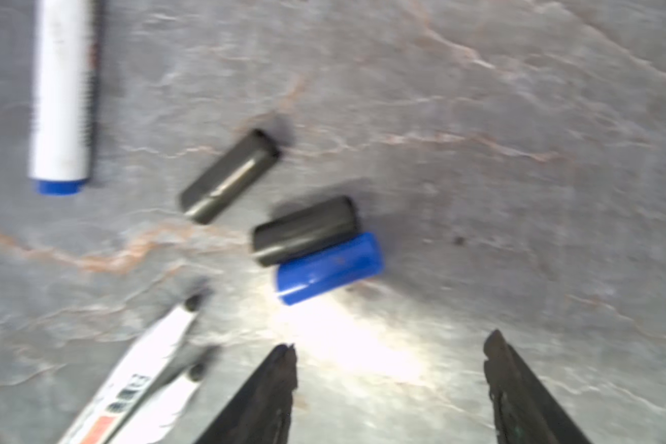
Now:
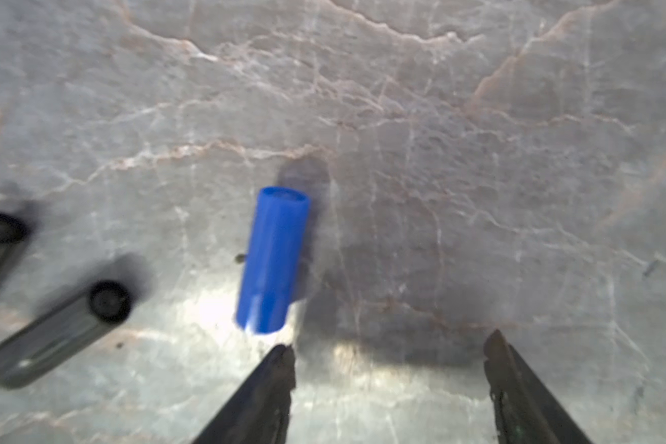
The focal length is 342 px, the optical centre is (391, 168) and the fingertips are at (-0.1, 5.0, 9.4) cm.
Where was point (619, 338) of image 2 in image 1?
out of view
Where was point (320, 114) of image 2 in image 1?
[571, 128]
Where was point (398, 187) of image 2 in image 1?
[627, 202]
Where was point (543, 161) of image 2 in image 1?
out of view
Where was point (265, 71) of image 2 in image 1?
[531, 84]
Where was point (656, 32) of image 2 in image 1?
out of view
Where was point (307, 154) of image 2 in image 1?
[551, 159]
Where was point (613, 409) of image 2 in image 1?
out of view
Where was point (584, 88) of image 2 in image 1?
out of view
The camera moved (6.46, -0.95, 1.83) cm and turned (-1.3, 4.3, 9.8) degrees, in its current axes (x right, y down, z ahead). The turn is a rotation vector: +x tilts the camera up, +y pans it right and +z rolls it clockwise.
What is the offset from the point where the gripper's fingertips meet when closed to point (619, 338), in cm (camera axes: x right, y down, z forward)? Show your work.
Same point in image 1: out of view, so can't triangulate
Estimated depth ≈ 10.0 cm
Right of the camera ≈ 6.6 cm
Down from the camera ≈ 4.6 cm
From the fingertips = (right, down, depth) - fingertips = (6.6, 4.6, 10.0) - (-0.1, 5.0, 9.4) = (6.7, -0.4, 0.6) cm
Between the fingers? no
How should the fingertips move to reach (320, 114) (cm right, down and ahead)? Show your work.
Same point in image 1: (571, 128)
Lens distortion: small
With the camera's turn undone = (571, 128) rotated by (1.3, -4.3, -9.8) degrees = (530, 95)
Parallax in x = 530 - 320 = 210 px
Pixels from centre = 530 - 391 = 139 px
Depth = (focal length * move right - pixels from centre * move ahead) / parallax = (342 * 6.46 - 139 * 1.83) / 210 = (2209.32 - 254.37) / 210 = 1954.95 / 210 = 9.3 cm
Right of the camera = (x - centre x) * depth / focal length = (320 - 391) * 9.3 / 342 = -1.9 cm
Down from the camera = (y - centre y) * depth / focal length = (114 - 168) * 9.3 / 342 = -1.5 cm
From the fingertips = (right, down, depth) - fingertips = (-1.9, -1.5, 9.3) - (-0.1, 5.0, 9.4) = (-1.8, -6.5, -0.1) cm
Between the fingers? no
